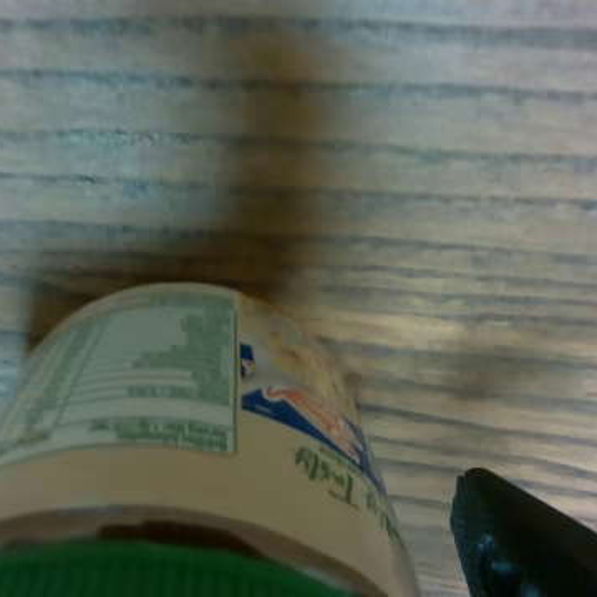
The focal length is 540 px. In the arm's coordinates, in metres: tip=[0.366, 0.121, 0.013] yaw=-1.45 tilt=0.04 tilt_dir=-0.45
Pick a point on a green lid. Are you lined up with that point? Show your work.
Green lid: pixel (80, 569)
Going straight down, the gripper lands at: (222, 426)
Offset right in the image ≈ -0.014 m
Offset up in the image ≈ 0.027 m (measured parallel to the ground, though from here the point appears below the landing spot)
Image right, in the arm's axes = (cos(yaw), sin(yaw)) = (cos(-1.45), sin(-1.45)) = (0.121, -0.993)
Image up, in the arm's axes = (-sin(yaw), cos(yaw)) = (0.993, 0.121)
Move = offset right × image right + offset up × image up = -0.014 × (0.121, -0.993) + 0.027 × (0.993, 0.121) = (0.025, 0.017) m
New position = tip + move = (0.366, 0.121) + (0.025, 0.017) = (0.391, 0.138) m
Distance to move = √(0.025² + 0.017²) = 0.030 m
Lined up (within 0.02 m)? 0.030 ≥ 0.02, so no
